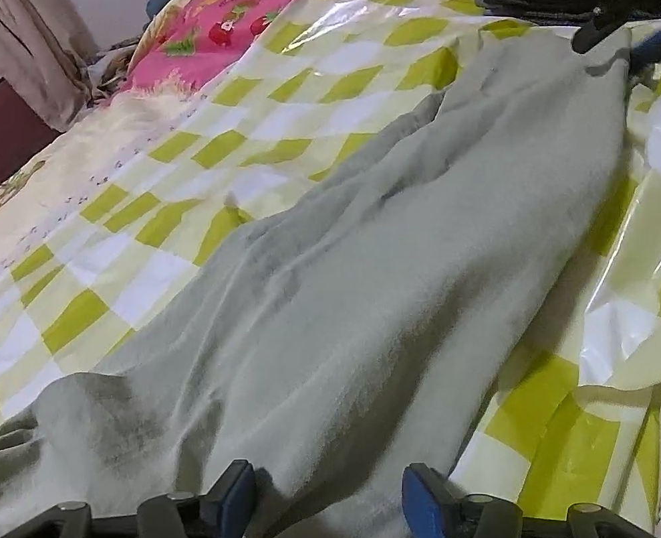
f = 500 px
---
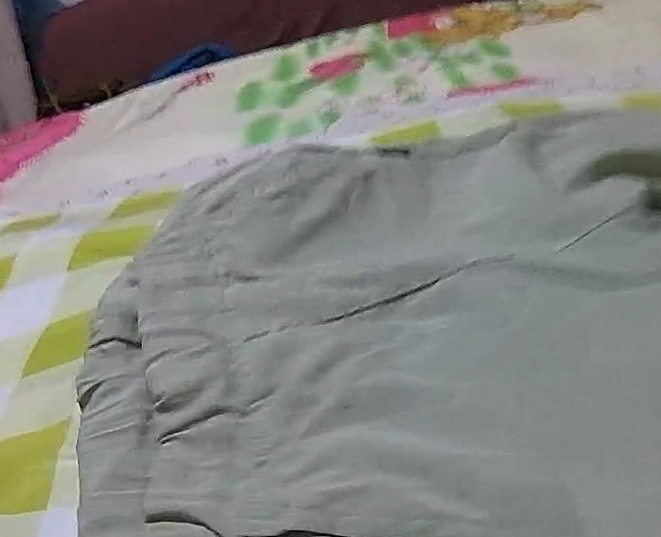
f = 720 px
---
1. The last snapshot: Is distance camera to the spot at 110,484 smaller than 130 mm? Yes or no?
no
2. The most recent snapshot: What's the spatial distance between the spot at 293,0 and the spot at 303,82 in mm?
From the spot at 293,0 to the spot at 303,82 it is 1310 mm.
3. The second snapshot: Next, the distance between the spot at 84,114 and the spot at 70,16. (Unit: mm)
The spot at 84,114 and the spot at 70,16 are 1134 mm apart.
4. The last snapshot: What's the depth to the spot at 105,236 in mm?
In camera coordinates, the spot at 105,236 has a depth of 495 mm.
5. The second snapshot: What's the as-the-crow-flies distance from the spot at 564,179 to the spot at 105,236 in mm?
The distance separating the spot at 564,179 and the spot at 105,236 is roughly 311 mm.
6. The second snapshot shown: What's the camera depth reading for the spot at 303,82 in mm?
From where the picture was taken, the spot at 303,82 is about 929 mm away.
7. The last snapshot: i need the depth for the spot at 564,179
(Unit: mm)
Looking through the camera, the spot at 564,179 is about 403 mm away.
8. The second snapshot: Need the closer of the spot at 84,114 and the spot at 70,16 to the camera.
Between the spot at 84,114 and the spot at 70,16, the one that comes first in depth is the spot at 84,114.
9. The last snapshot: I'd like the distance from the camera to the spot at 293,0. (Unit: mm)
The spot at 293,0 sits 2098 mm from the camera.
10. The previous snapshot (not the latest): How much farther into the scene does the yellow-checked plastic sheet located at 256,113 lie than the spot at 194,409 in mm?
Relative to the camera, the yellow-checked plastic sheet located at 256,113 is deeper than the spot at 194,409 by 338 mm.
